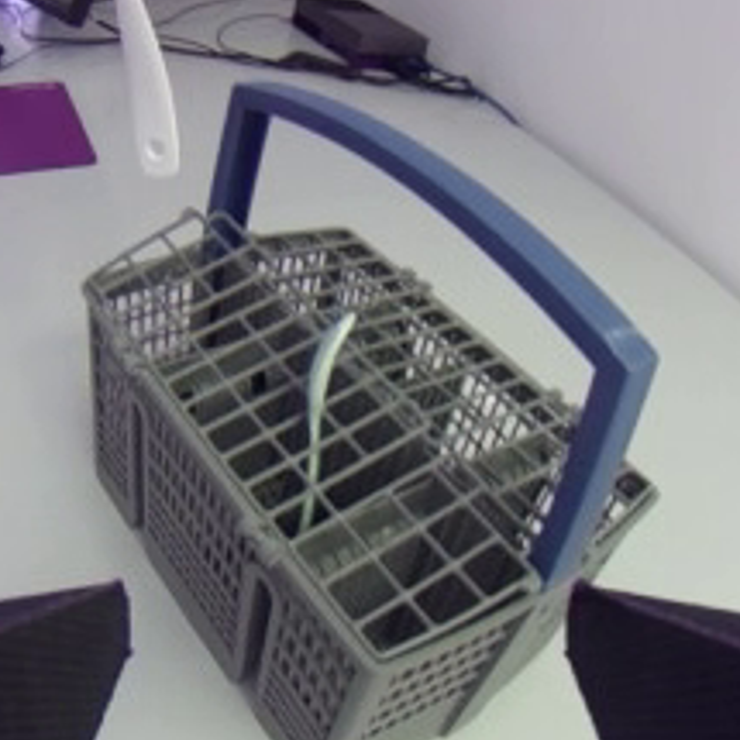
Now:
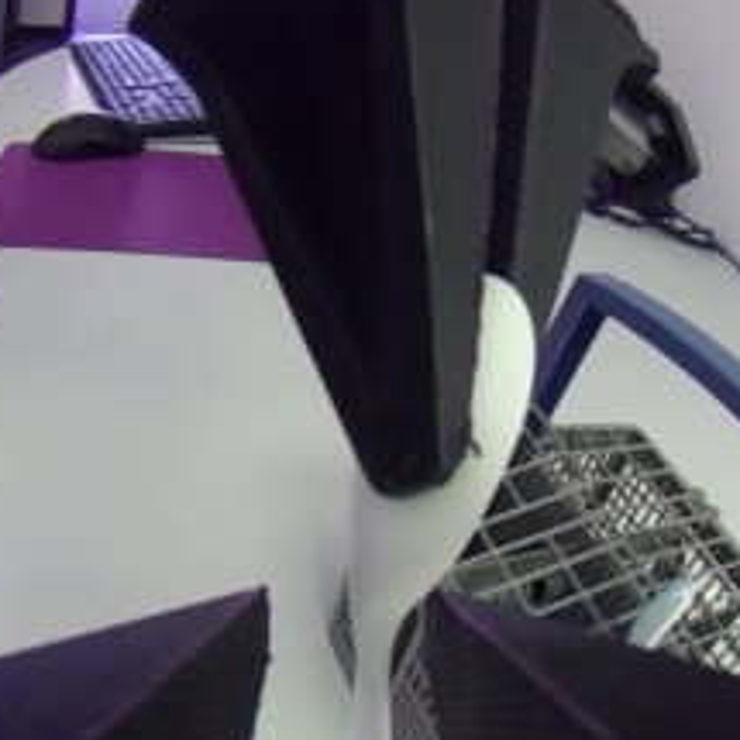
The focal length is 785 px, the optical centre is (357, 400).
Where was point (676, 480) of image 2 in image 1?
[385, 265]
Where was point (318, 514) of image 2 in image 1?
[77, 374]
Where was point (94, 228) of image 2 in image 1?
out of view
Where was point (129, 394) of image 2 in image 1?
out of view
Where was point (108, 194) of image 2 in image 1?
out of view
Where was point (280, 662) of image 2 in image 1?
[59, 508]
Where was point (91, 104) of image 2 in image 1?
out of view
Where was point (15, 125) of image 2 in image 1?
out of view
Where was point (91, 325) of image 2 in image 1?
out of view
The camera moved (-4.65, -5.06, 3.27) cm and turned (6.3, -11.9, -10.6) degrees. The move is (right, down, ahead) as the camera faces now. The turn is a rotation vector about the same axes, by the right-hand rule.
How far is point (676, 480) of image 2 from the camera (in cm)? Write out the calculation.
Same point in image 1: (385, 265)
Lens distortion: too large to triangulate
Depth by eye ≈ 33.7 cm
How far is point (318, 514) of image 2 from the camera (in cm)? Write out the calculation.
Same point in image 1: (77, 374)
Lens distortion: too large to triangulate
Depth by eye ≈ 44.8 cm
